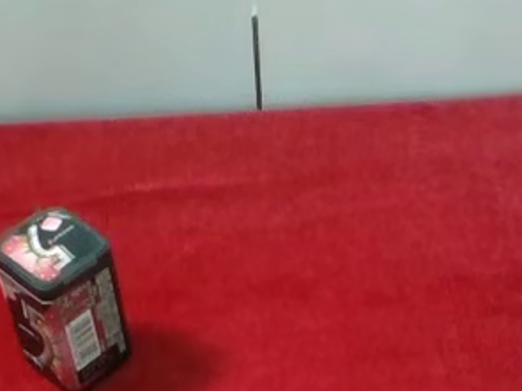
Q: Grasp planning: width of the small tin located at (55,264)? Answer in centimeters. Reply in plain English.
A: Width-wise, the small tin located at (55,264) comes in at 5.2 cm.
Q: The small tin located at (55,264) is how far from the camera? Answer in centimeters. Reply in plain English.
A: The small tin located at (55,264) sits 46.5 cm from the camera.
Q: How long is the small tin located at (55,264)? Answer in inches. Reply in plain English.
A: End to end, the small tin located at (55,264) spans about 3.3 in.
